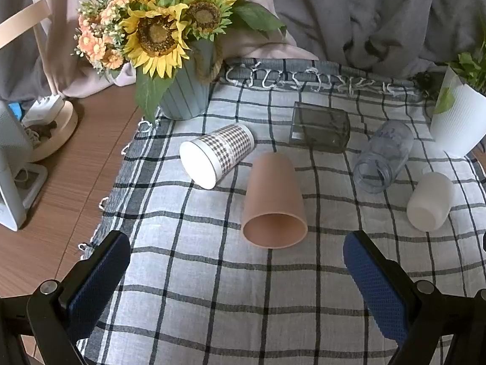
In a depth image where larger numbers mean farther from the camera, which would have the larger value, the pink cup at 274,202 or the sunflower vase?
A. the pink cup
B. the sunflower vase
Answer:
B
Rebuilding this photo as paper cutout layers, should the sunflower vase be placed behind the white cup at 430,202?
A. no
B. yes
Answer:
B
If the robot exchanged the positions of the pink cup at 274,202 and the sunflower vase, would the sunflower vase appear on the left or right of the pink cup at 274,202?
A. left
B. right
Answer:
B
To give the houndstooth paper cup at 217,153 more sideways clearance from the white cup at 430,202, which way should the houndstooth paper cup at 217,153 be slid in the image, right or left?
A. left
B. right
Answer:
A
To guard the white cup at 430,202 against a sideways collision with the sunflower vase, on which side of the white cup at 430,202 should a bumper go, left or right?
A. right
B. left
Answer:
B
